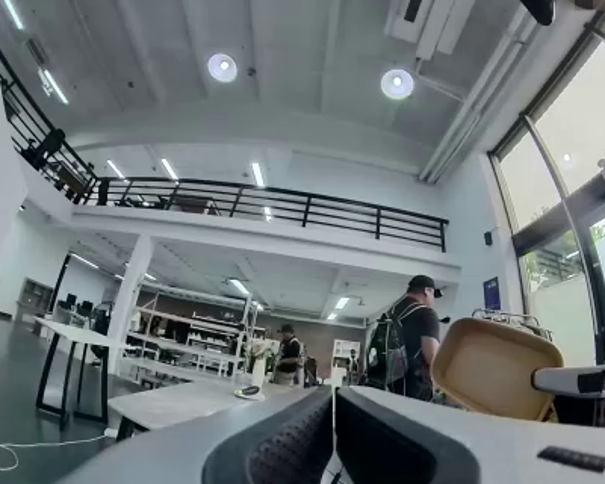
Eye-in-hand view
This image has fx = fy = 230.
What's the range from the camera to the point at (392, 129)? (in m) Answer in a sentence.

The camera is separated from the point at (392, 129) by 4.619 m.

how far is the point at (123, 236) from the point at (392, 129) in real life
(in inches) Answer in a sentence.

The distance of the point at (392, 129) from the point at (123, 236) is about 232.0 in.

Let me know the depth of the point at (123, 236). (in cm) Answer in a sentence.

The range from the camera to the point at (123, 236) is 392.3 cm.

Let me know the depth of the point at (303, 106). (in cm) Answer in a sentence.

The estimated depth of the point at (303, 106) from the camera is 487.2 cm.

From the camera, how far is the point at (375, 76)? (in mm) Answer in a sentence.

The z-distance from the camera to the point at (375, 76) is 3810 mm.

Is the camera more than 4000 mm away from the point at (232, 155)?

yes

